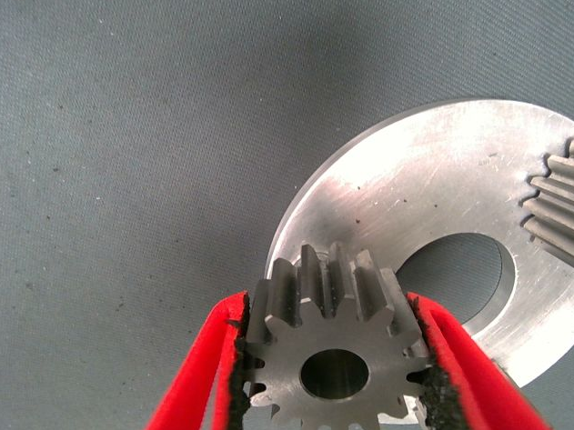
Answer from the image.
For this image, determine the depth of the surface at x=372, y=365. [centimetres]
Approximately 7.5 cm.
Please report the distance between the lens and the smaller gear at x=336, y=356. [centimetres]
It's 8.5 cm away.
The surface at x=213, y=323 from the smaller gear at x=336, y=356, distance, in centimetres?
roughly 3.1 cm
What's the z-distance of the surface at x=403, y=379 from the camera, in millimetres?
76 mm.
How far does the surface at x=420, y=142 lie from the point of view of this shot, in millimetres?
The camera is 111 mm from the surface at x=420, y=142.
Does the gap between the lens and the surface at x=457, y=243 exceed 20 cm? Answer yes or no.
no
